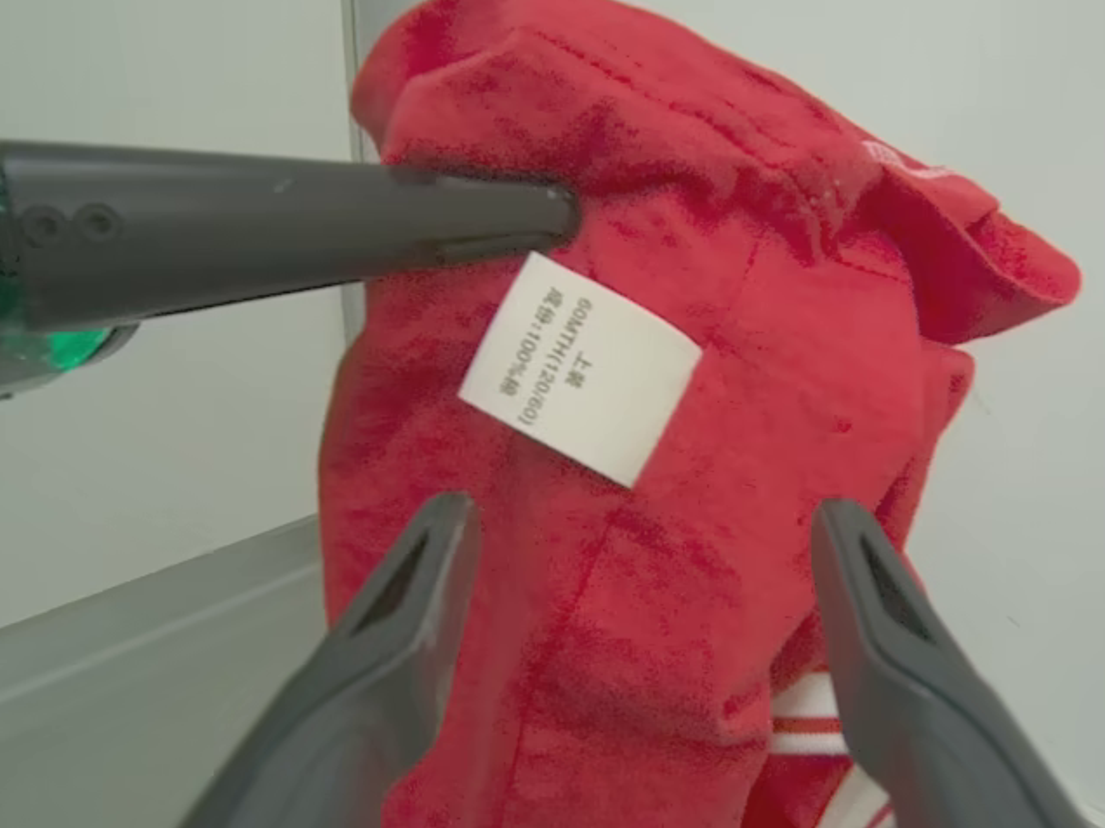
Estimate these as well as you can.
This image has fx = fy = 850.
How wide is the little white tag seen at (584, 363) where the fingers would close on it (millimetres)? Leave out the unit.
31
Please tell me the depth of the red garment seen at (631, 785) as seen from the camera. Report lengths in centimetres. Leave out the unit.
13.7
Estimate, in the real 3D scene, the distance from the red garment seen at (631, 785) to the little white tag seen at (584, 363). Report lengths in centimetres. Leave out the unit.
6.8
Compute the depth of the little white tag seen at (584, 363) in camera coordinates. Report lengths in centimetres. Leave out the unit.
12.9
